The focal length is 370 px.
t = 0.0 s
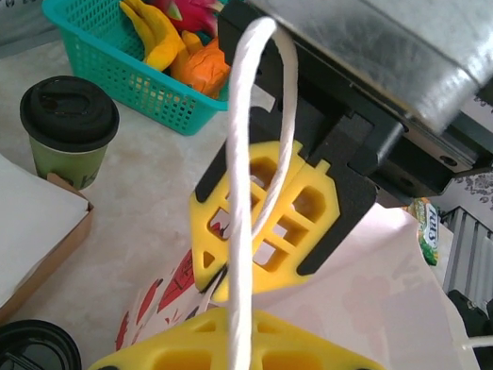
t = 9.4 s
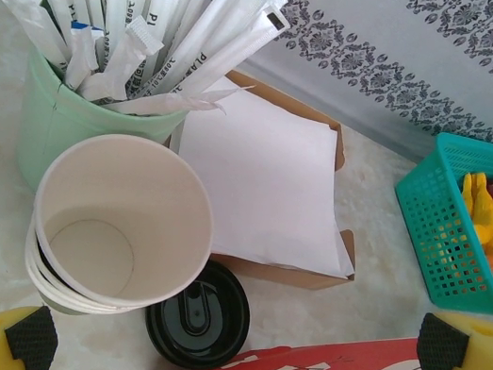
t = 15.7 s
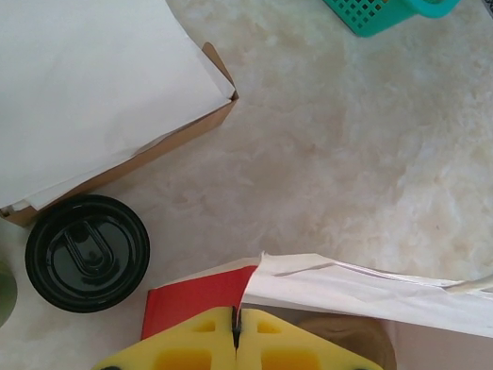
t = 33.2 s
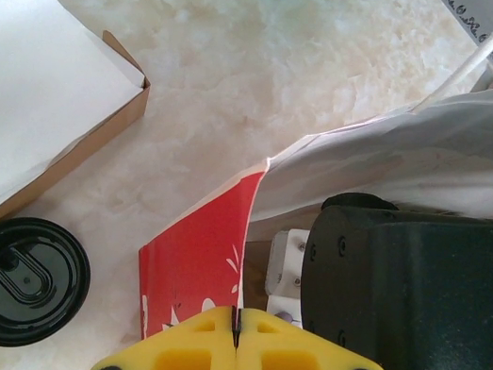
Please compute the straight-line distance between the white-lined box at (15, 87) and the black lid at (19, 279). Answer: 14.5 cm.
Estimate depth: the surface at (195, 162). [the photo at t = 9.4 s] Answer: 35.1 cm.
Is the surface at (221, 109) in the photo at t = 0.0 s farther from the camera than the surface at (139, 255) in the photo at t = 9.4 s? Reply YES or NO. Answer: YES.
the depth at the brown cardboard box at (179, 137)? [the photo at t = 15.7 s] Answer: 32.2 cm.
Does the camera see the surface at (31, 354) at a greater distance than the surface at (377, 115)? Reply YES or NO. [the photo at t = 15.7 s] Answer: NO.
